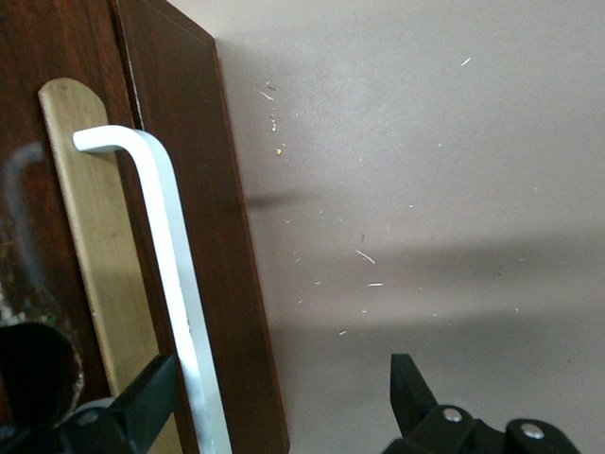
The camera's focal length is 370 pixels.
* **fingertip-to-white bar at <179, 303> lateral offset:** Left: 37mm
